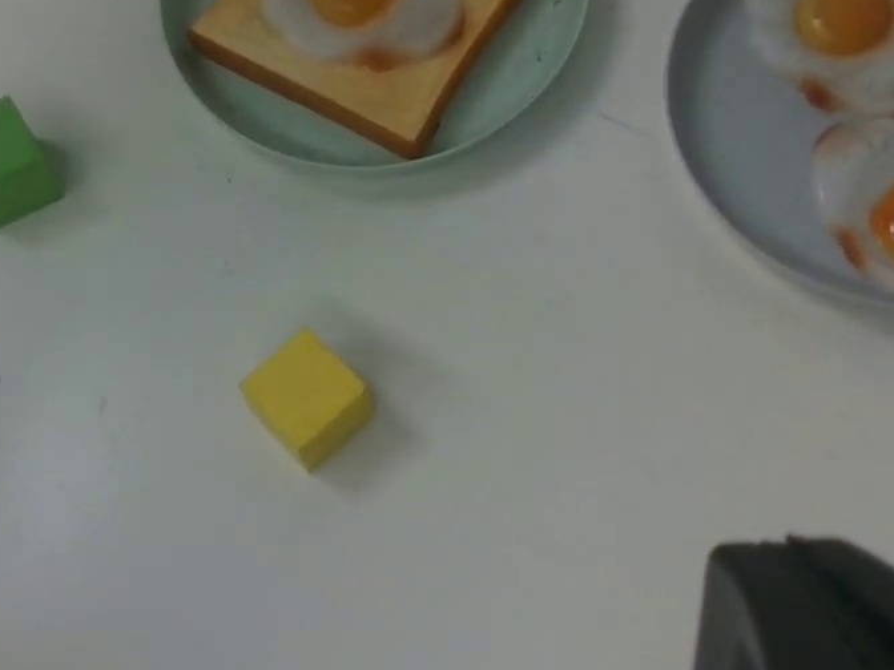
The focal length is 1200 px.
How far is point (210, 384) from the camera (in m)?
0.487
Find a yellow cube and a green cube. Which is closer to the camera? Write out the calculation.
Yellow cube: pixel (310, 399), depth: about 44.4 cm
Green cube: pixel (3, 173), depth: about 49.5 cm
Comparison: 44.4 < 49.5
Answer: yellow cube
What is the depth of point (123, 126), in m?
0.536
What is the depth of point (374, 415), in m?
0.472
